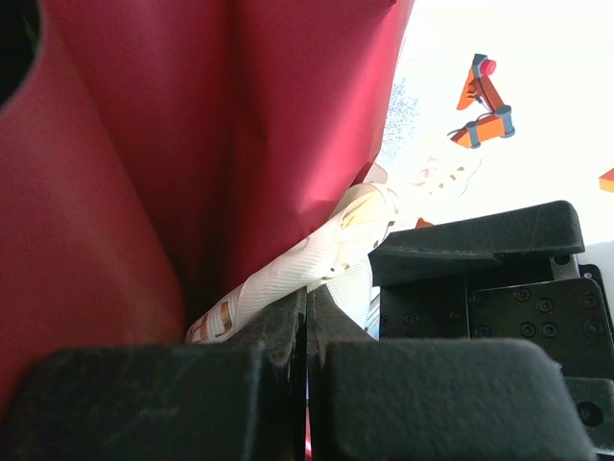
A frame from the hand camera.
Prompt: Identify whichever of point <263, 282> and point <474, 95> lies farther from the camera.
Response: point <474, 95>

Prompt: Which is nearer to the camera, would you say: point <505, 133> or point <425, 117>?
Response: point <425, 117>

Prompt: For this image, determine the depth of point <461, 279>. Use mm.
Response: 180

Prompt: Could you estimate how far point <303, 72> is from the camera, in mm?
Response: 98

